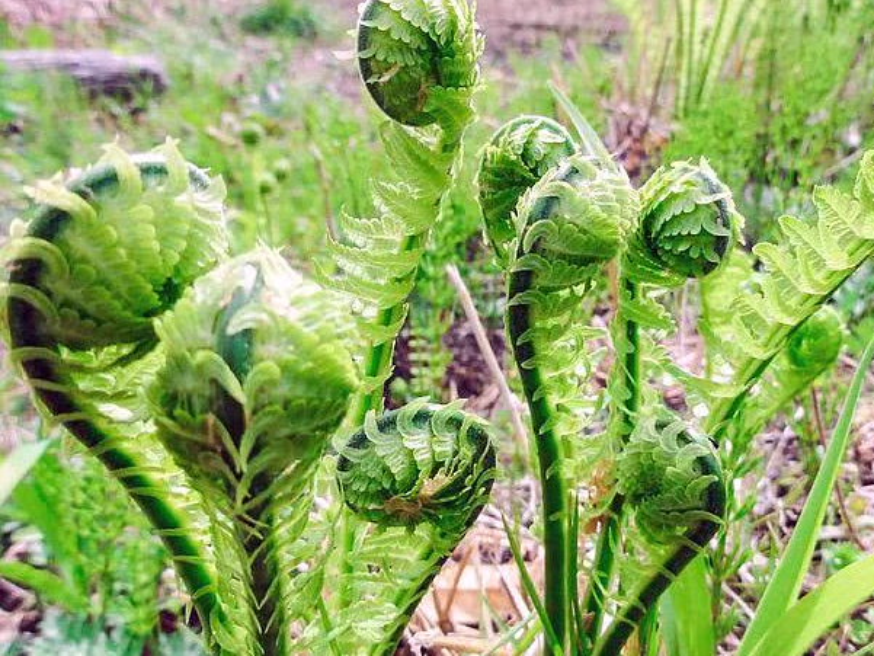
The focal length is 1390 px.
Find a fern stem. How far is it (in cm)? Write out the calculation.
Position in the image: (617, 501)
Edge pixels: (594, 637), (637, 282)
Size in the image = sqrt((637 - 594)^2 + (637 - 282)^2) = 358 px
Real size: about 9.5 cm
Distance = focal length * real size / size in the image = 1390 * 9.5 / 358 = 36.9 cm
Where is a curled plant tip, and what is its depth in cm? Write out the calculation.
Position in the image: (253, 377)
Edge pixels: (221, 505), (279, 258)
Size in the image = sqrt((279 - 221)^2 + (505 - 258)^2) = 254 px
Real size: about 5.0 cm
Distance = focal length * real size / size in the image = 1390 * 5.0 / 254 = 27.4 cm
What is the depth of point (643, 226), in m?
0.33
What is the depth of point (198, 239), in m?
0.29
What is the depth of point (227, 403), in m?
0.27
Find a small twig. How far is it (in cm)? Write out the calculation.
Position in the image: (490, 358)
Edge pixels: (451, 265), (528, 464)
Size in the image = sqrt((528 - 451)^2 + (464 - 265)^2) = 213 px
Real size: about 8.3 cm
Distance = focal length * real size / size in the image = 1390 * 8.3 / 213 = 54.2 cm
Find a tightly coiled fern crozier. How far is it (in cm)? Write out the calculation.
Position in the image: (550, 326)
Edge pixels: (554, 632), (576, 156)
Size in the image = sqrt((576 - 554)^2 + (632 - 156)^2) = 477 px
Real size: about 10.8 cm
Distance = focal length * real size / size in the image = 1390 * 10.8 / 477 = 31.5 cm
